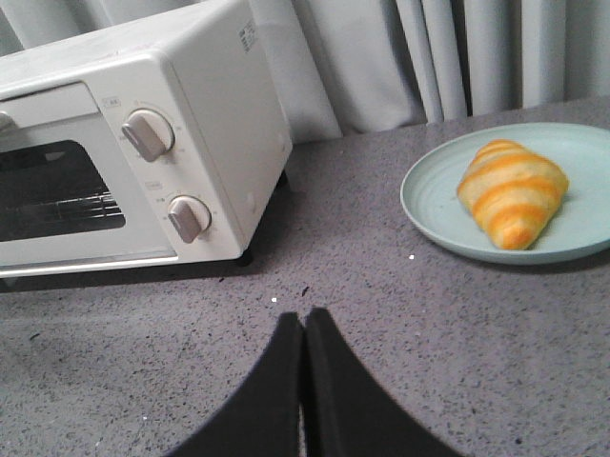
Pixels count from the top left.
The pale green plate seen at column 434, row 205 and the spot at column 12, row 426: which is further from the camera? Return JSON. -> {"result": "pale green plate seen at column 434, row 205"}
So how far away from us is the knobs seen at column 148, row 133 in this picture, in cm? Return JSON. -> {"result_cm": 34.4}
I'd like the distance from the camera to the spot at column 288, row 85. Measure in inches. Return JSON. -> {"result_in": 23.9}
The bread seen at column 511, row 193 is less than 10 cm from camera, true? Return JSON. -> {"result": false}
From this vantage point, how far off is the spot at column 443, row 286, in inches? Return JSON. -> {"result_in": 14.1}
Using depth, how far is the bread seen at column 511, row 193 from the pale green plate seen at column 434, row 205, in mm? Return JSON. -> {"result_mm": 88}
